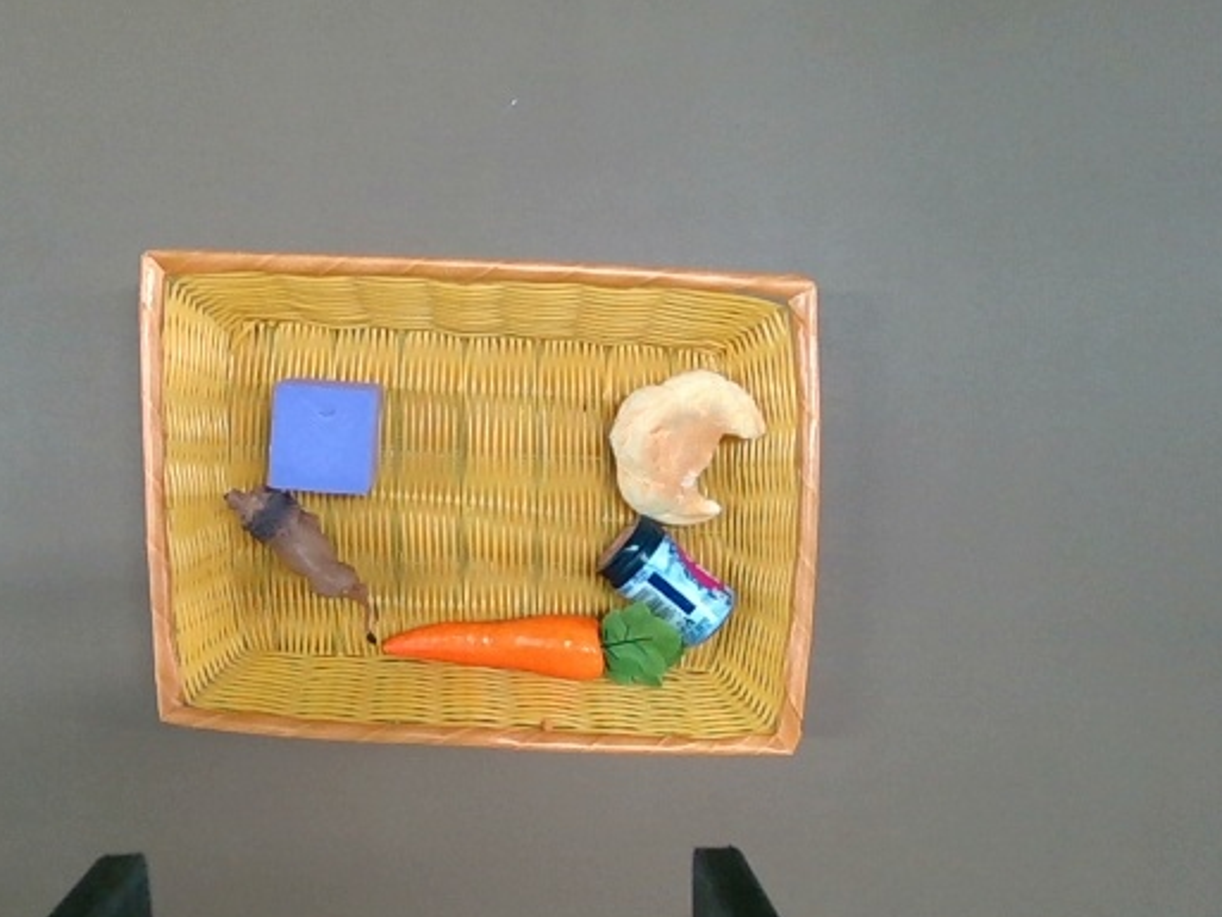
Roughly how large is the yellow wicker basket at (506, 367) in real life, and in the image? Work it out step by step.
True size ~ 39.3 cm
Edges: (147, 491), (816, 517)
Size in pixels = sqrt((816 - 147)**2 + (517 - 491)**2) = 670 px
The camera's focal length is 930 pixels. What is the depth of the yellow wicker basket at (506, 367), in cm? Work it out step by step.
Distance = focal length * true size / size in pixels = 930 * 39.3 / 670 = 54.6 cm
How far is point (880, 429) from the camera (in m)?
0.595
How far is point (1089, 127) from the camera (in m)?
0.574
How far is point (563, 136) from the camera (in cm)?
58.0
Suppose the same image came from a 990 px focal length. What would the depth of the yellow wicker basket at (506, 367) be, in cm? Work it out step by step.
Distance = focal length * true size / size in pixels = 990 * 39.3 / 670 = 58.1 cm
